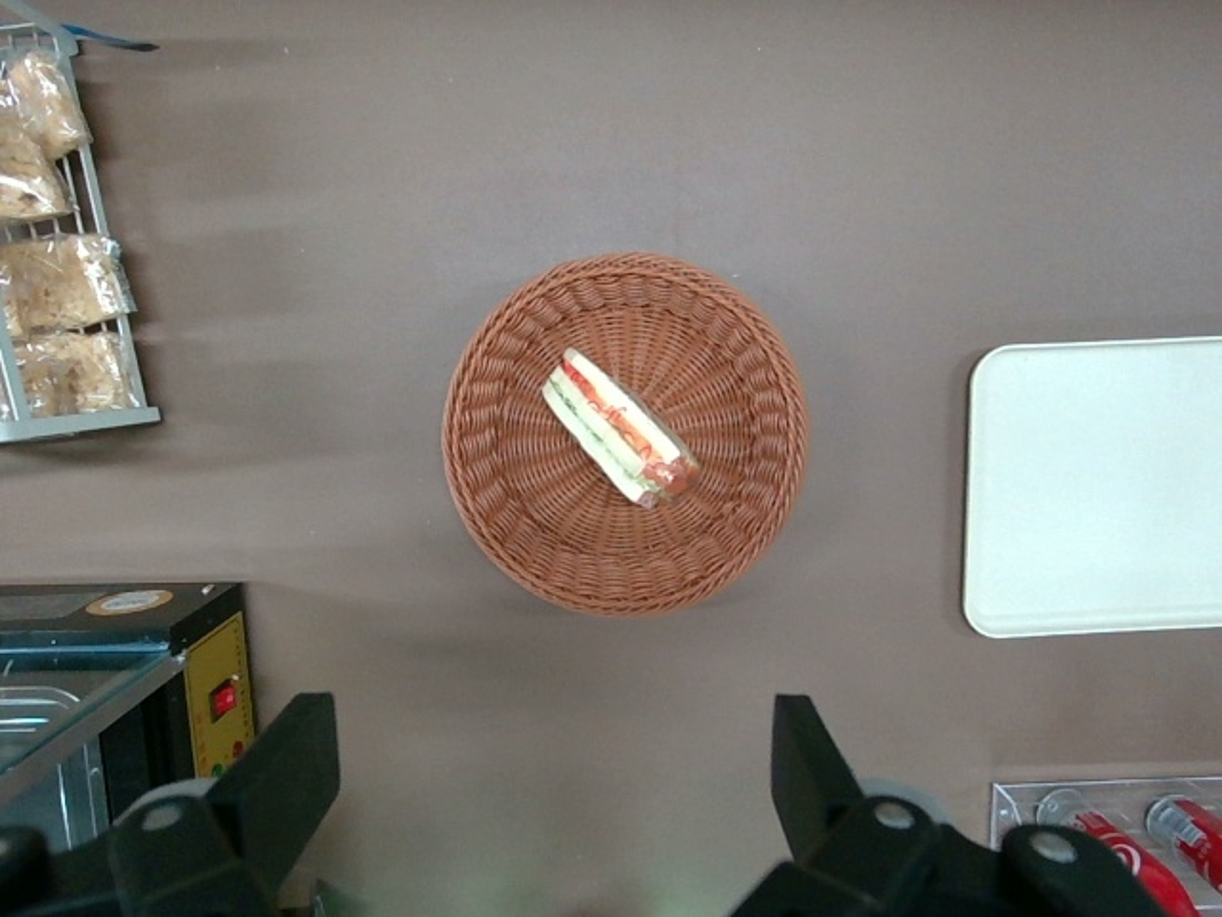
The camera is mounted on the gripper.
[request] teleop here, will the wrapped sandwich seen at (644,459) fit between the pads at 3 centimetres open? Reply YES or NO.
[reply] NO
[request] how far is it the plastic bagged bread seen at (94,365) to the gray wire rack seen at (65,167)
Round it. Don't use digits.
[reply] fifteen centimetres
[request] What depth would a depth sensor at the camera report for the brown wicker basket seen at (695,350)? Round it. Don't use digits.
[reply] sixty centimetres
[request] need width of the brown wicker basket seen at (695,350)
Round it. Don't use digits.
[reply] twenty-seven centimetres
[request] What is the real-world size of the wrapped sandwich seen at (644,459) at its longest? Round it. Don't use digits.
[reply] thirteen centimetres
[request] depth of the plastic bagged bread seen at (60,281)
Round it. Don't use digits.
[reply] fifty-four centimetres
